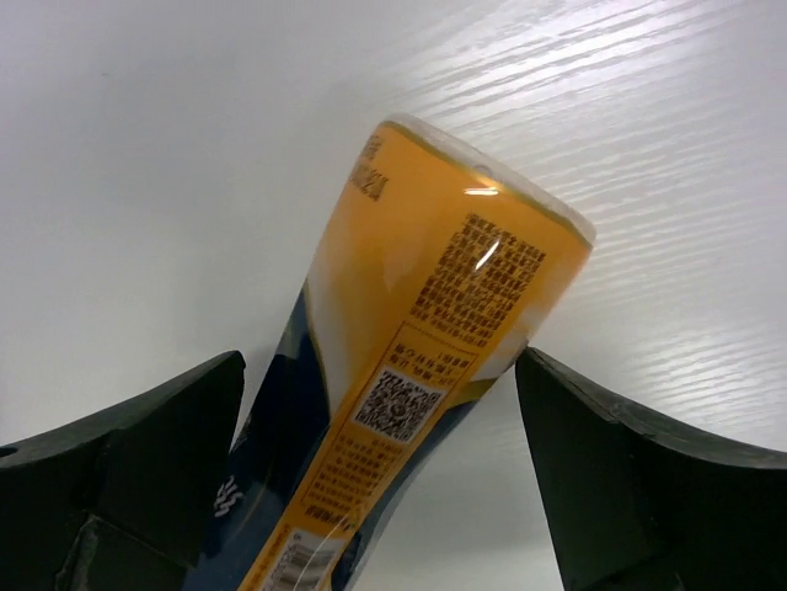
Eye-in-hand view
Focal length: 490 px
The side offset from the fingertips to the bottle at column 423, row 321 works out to 1.1cm right.
